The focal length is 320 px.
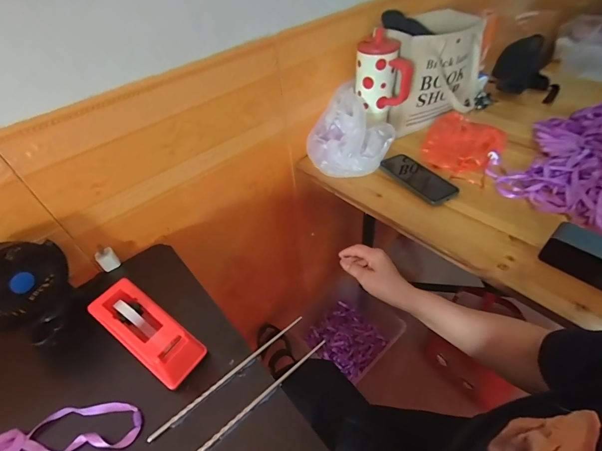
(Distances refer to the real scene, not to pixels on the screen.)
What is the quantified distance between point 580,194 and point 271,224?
676mm

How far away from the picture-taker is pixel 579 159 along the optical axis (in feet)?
2.095

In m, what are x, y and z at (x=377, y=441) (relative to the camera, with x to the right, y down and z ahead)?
(0.111, 0.314, 0.465)

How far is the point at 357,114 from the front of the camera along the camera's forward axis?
27.29 inches

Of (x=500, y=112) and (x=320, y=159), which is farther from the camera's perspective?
(x=500, y=112)

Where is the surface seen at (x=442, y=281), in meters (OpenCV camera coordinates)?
(0.531, 0.210, 1.207)

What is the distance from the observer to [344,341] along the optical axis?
1.162 m

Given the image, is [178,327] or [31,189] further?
[31,189]

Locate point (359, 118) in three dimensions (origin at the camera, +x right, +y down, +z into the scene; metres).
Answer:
(0.127, -0.231, 0.693)

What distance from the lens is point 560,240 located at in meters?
0.475

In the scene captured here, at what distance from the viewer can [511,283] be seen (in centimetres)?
49.6

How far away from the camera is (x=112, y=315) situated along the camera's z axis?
16.09 inches

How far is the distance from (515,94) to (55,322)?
1204mm

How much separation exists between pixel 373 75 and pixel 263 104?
240 mm

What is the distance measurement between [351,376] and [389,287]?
0.715m

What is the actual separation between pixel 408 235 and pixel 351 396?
0.974 feet

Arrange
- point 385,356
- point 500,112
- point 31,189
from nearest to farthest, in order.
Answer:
1. point 31,189
2. point 500,112
3. point 385,356

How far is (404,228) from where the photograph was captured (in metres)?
0.596

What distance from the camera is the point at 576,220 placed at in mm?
570

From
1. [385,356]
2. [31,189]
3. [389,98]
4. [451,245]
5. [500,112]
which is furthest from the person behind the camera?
[385,356]

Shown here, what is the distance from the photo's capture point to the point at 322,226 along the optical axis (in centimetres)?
101.1

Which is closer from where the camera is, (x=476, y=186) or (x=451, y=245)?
(x=451, y=245)

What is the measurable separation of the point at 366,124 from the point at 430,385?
2.711 ft
